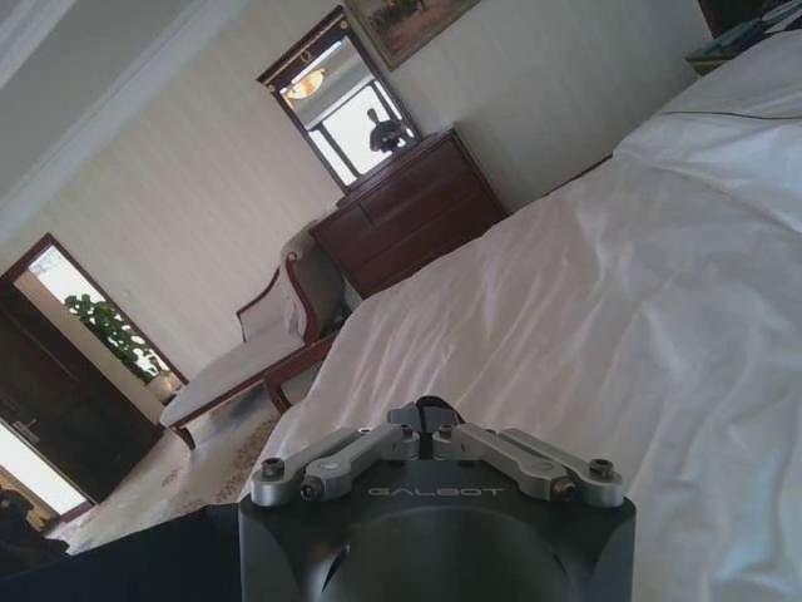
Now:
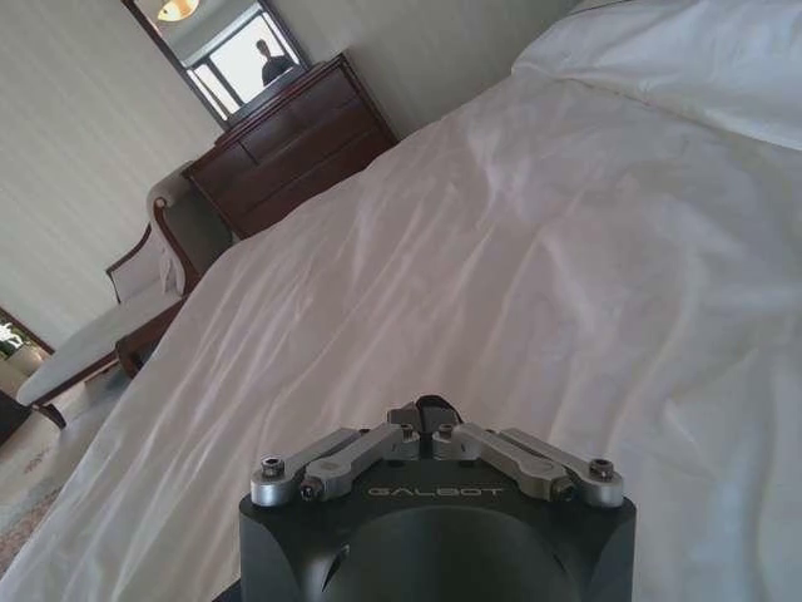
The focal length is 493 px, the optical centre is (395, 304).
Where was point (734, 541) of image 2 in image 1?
[766, 502]
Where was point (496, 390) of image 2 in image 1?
[610, 416]
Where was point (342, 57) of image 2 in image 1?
[453, 131]
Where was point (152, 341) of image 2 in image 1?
[292, 375]
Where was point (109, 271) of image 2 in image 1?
[239, 313]
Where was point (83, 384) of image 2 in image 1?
[209, 412]
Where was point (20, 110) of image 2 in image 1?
[184, 181]
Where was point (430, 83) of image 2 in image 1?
[531, 149]
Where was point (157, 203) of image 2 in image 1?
[289, 257]
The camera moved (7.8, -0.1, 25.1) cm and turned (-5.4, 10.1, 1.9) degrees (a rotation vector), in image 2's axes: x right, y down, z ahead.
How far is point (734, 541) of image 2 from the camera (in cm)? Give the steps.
Match in image 1: (766, 502)
Lens distortion: small
With the camera's turn undone = (766, 502) rotated by (5.4, -10.1, -1.9) degrees = (641, 423)
Shift in y = 423 - 541 = -118 px
Pixels from centre = 423 - 304 = 119 px
Depth = (focal length * move down - pixels from centre * move ahead) / shift = (493 * (-0.1) - 119 * 25.1) / (-118) = (-49.3 - 2986.9) / (-118) = -3036.2 / (-118) = 25.7 cm
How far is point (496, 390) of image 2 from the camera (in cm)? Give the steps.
Match in image 1: (610, 416)
Lens distortion: small
With the camera's turn undone = (610, 416) rotated by (5.4, -10.1, -1.9) degrees = (513, 358)
Shift in y = 358 - 390 = -32 px
Pixels from centre = 358 - 304 = 54 px
Depth = (focal length * move down - pixels from centre * move ahead) / shift = (493 * (-0.1) - 54 * 25.1) / (-32) = (-49.3 - 1355.4) / (-32) = -1404.7 / (-32) = 43.9 cm
